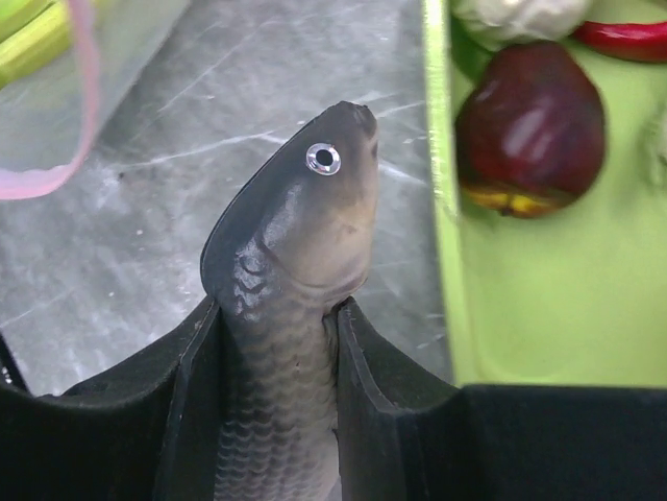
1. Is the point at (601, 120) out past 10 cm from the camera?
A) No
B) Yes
B
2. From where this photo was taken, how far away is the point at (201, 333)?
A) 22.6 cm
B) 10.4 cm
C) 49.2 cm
B
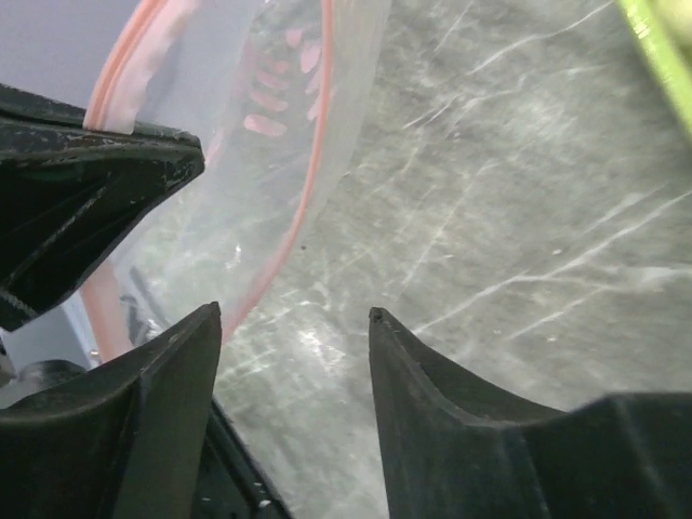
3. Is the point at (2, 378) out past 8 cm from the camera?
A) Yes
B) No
A
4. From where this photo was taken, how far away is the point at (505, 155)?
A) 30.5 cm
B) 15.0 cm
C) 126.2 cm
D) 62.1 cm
A
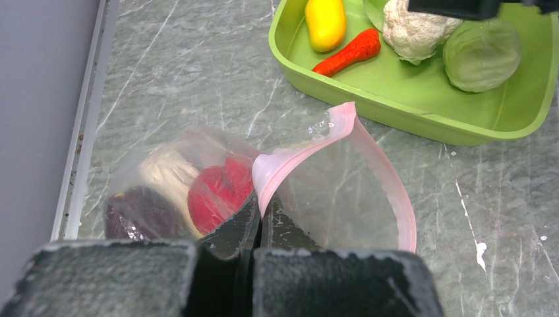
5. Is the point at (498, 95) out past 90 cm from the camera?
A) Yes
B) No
B
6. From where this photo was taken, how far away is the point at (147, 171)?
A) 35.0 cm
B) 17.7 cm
A
